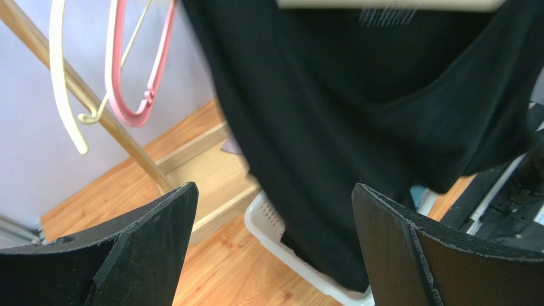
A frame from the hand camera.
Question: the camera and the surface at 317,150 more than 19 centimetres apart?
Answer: yes

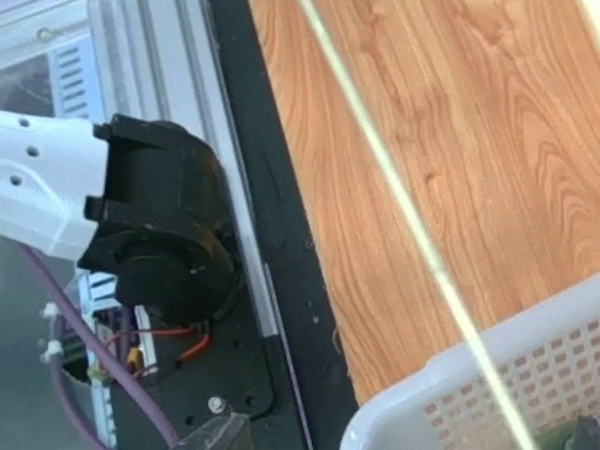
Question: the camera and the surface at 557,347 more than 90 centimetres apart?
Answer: no

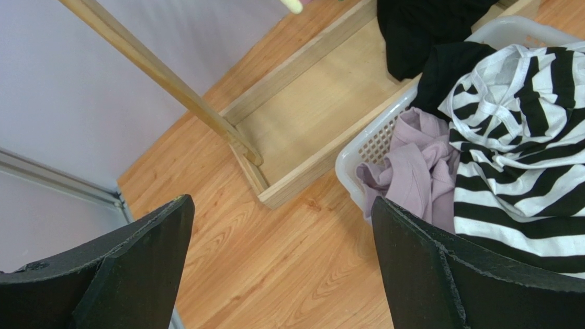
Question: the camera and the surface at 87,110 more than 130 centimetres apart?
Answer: no

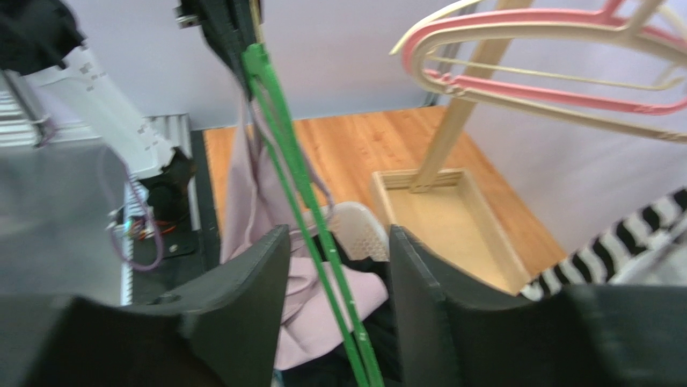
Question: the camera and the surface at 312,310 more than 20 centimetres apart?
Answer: yes

